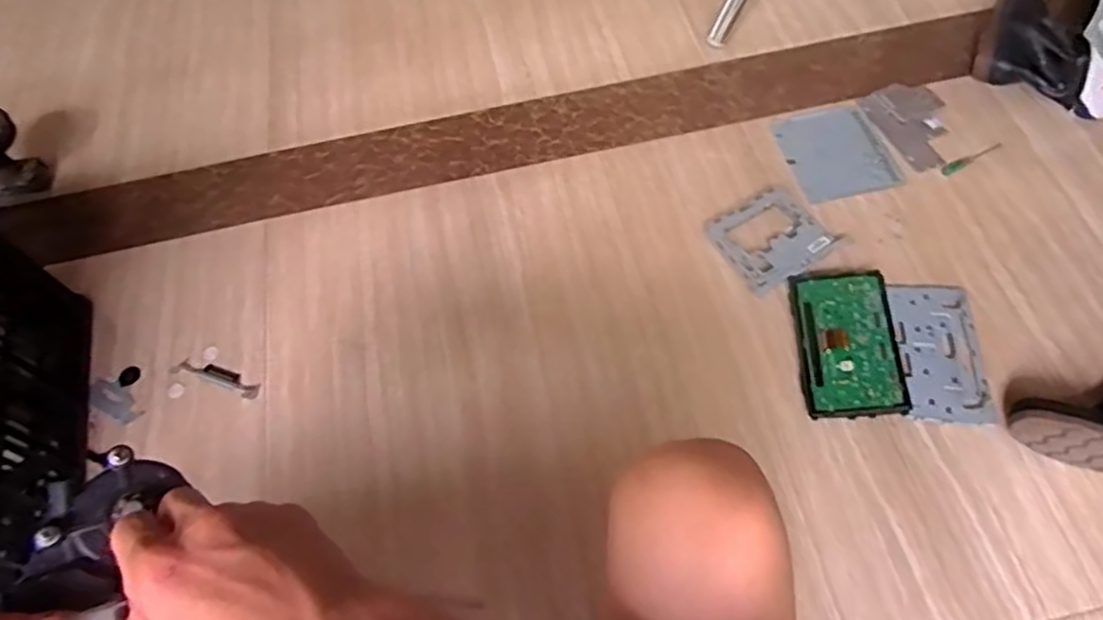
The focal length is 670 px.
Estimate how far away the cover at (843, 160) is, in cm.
107.1
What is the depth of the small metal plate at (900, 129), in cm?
108.2
